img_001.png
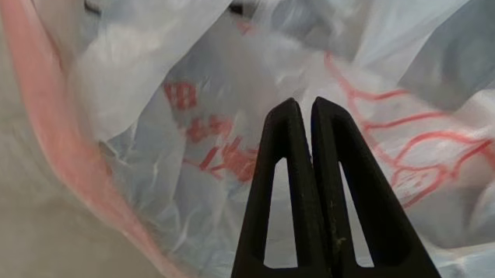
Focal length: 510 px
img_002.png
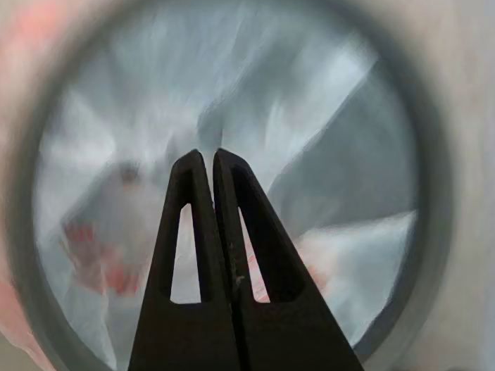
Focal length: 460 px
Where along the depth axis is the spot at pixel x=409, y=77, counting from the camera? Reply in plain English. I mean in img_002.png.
From the lens, the spot at pixel x=409, y=77 is about 26.3 cm away.
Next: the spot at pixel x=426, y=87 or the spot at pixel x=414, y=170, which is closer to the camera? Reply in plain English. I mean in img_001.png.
Comparing the spot at pixel x=426, y=87 and the spot at pixel x=414, y=170, the smaller distance from the camera belongs to the spot at pixel x=414, y=170.
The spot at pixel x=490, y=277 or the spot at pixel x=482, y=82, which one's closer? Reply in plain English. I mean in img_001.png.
Between the spot at pixel x=490, y=277 and the spot at pixel x=482, y=82, the nearer to the camera turns out to be the spot at pixel x=490, y=277.
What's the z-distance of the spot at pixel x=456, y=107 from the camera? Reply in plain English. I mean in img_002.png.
The z-distance from the camera to the spot at pixel x=456, y=107 is 69.3 cm.
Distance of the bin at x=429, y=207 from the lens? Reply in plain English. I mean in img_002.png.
From the lens, the bin at x=429, y=207 is about 30.7 cm away.
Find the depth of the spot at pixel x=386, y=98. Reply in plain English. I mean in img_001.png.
Along the camera's viewing axis, the spot at pixel x=386, y=98 is 24.3 cm out.
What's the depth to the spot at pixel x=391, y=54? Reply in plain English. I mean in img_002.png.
The camera depth at the spot at pixel x=391, y=54 is 25.5 cm.
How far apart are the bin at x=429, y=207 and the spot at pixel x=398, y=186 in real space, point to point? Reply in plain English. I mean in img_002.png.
Taking depth into account, the bin at x=429, y=207 and the spot at pixel x=398, y=186 are 2.2 cm apart.
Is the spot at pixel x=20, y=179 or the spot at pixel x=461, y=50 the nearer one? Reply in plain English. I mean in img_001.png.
Of the spot at pixel x=20, y=179 and the spot at pixel x=461, y=50, the camera is closer to the spot at pixel x=461, y=50.
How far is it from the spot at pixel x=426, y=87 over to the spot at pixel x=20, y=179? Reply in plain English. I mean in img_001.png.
The 3D distance between the spot at pixel x=426, y=87 and the spot at pixel x=20, y=179 comes to 33.3 cm.
